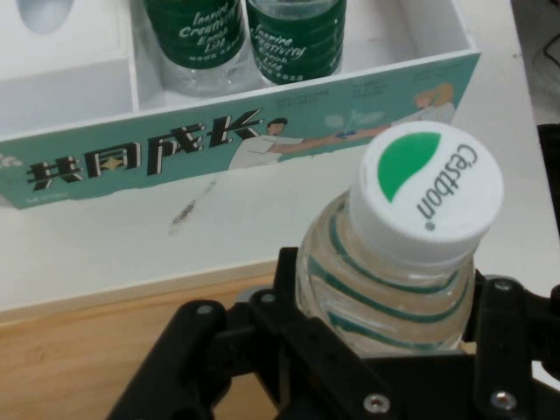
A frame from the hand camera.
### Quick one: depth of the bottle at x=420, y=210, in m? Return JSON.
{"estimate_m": 0.121}

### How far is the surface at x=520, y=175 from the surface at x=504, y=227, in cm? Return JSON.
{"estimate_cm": 4.0}

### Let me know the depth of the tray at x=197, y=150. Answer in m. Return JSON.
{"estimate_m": 0.334}

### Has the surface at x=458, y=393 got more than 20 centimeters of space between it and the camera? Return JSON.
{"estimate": false}

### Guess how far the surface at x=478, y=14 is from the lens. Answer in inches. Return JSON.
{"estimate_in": 16.2}

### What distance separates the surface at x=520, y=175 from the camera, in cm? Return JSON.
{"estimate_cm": 36.0}

